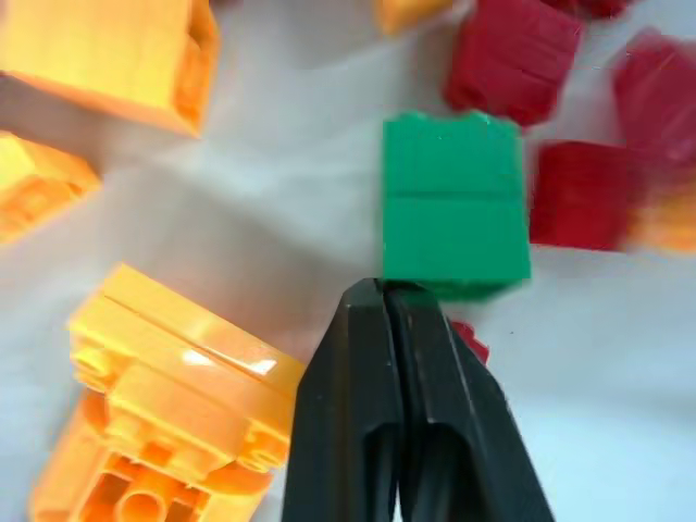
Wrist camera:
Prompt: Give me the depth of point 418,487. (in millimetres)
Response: About 62 millimetres from the camera.

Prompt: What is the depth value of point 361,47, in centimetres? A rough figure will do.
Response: Roughly 12 centimetres from the viewpoint.

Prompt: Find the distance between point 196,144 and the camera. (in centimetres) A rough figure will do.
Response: 11 centimetres from the camera.

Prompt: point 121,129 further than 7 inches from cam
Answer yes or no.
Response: No

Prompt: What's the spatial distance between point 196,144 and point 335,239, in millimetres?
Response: Roughly 45 millimetres in a straight line.

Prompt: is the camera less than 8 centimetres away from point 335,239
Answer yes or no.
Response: No

